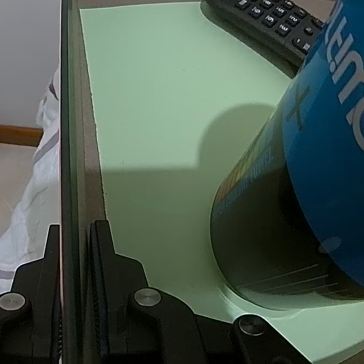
If you stretched a string from the green liner @ (167, 94) straight to pixel (119, 131), how long would it be?
A. 2 centimetres
B. 9 centimetres
C. 6 centimetres
D. 4 centimetres
D
Distance of the green liner @ (167, 94) from the lens?
A. 10 centimetres
B. 60 centimetres
C. 19 centimetres
D. 33 centimetres
C
Order pixel (91, 19) and pixel (323, 106) by distance to the camera: which is closest?
A. pixel (323, 106)
B. pixel (91, 19)
A
Pixel (299, 333) — depth?
A. 15 centimetres
B. 31 centimetres
A
Along the viewing direction, how far away is pixel (157, 52)?
A. 2 centimetres
B. 9 centimetres
C. 20 centimetres
D. 4 centimetres
C
